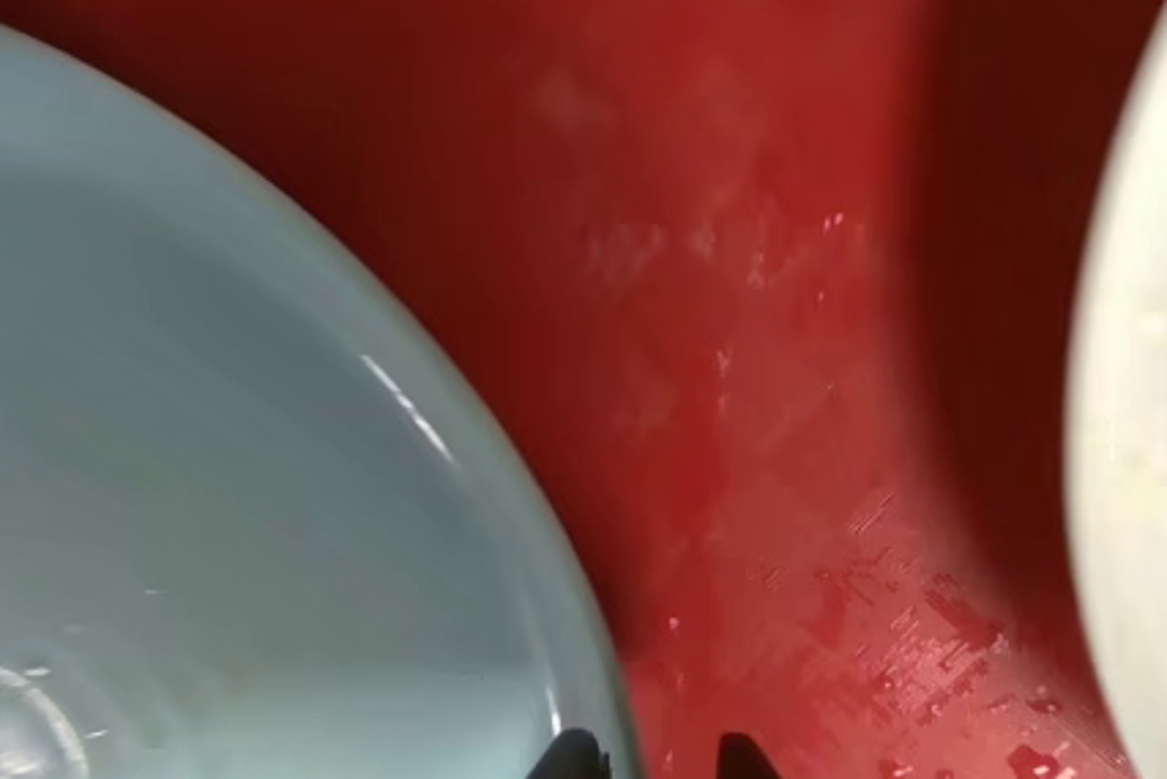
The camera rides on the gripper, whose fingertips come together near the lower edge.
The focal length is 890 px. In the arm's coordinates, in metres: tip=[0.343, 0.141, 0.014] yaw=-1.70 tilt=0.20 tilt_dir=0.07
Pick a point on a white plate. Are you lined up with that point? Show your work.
White plate: at (200, 646)
Going straight down, the gripper lands at: (656, 688)
Error right in the picture ≈ -0.060 m
Error up in the picture ≈ 0.004 m
Picture right, in the arm's axes = (cos(yaw), sin(yaw)) = (cos(-1.70), sin(-1.70)) = (-0.129, -0.992)
Picture up, in the arm's axes = (-sin(yaw), cos(yaw)) = (0.992, -0.129)
Move = error right * picture right + error up * picture up = -0.060 * (-0.129, -0.992) + 0.004 * (0.992, -0.129) = (0.012, 0.059) m
Target = tip + move = (0.343, 0.141) + (0.012, 0.059) = (0.355, 0.200) m
Length of the move = sqrt(0.012^2 + 0.059^2) = 0.060 m
Lined up (within 0.02 m)? 0.060 >= 0.02, so no
